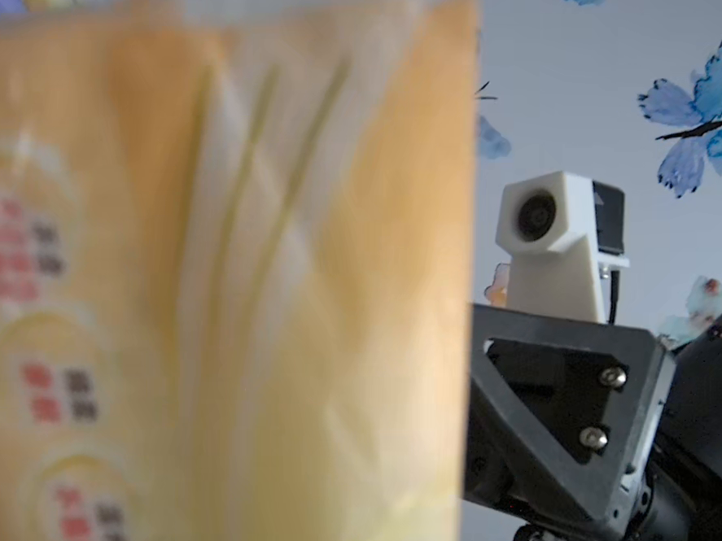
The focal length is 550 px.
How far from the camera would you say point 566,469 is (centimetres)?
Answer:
16.4 centimetres
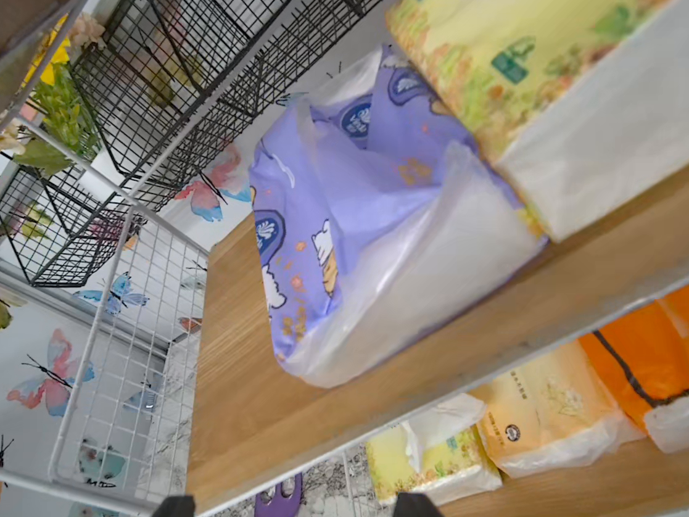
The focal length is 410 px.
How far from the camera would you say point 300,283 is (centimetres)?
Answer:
17.1 centimetres
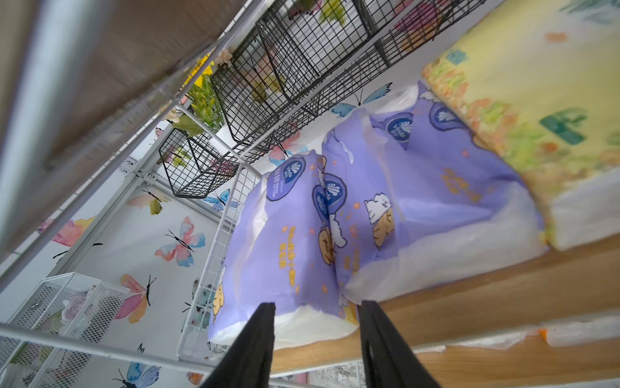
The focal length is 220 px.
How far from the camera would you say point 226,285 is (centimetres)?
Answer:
15.3 centimetres
